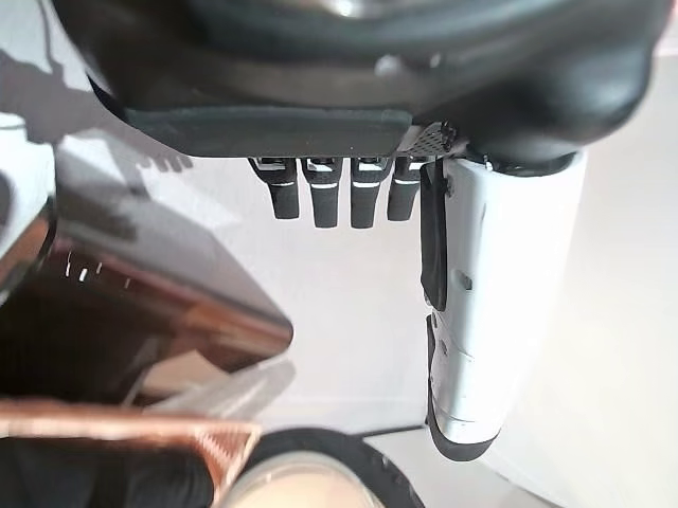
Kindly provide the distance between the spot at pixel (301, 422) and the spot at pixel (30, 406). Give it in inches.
About 36.7 inches, straight-line.
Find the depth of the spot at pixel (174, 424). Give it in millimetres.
Close to 309 millimetres.
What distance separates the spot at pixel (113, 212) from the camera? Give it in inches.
The spot at pixel (113, 212) sits about 21.0 inches away.
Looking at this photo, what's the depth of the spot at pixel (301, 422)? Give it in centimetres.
It's about 106.5 centimetres away.
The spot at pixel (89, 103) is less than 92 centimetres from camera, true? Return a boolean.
true
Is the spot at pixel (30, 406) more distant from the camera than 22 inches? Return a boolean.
false
